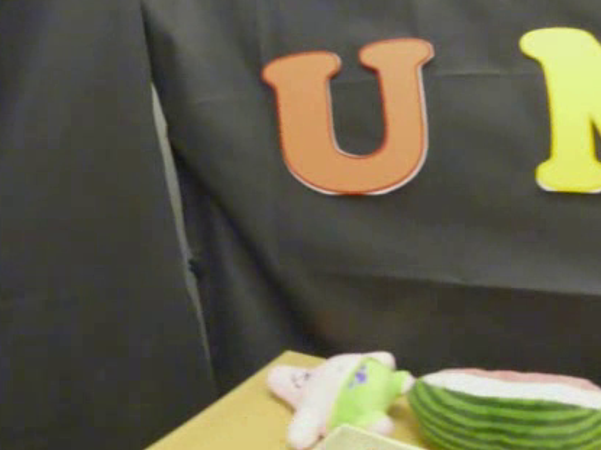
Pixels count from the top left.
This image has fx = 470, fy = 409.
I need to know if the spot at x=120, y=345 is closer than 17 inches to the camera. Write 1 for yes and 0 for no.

0

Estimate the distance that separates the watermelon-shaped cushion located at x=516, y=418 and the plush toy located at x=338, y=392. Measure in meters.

The watermelon-shaped cushion located at x=516, y=418 and the plush toy located at x=338, y=392 sit about 0.247 meters from each other.

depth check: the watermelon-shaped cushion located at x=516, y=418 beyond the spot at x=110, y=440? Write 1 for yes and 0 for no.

0

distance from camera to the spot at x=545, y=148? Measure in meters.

The spot at x=545, y=148 has a depth from the camera of 0.699 meters.

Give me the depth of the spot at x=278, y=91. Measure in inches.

The distance between the lens and the spot at x=278, y=91 is 37.3 inches.

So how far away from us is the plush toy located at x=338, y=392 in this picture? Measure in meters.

The range from the camera to the plush toy located at x=338, y=392 is 0.607 meters.

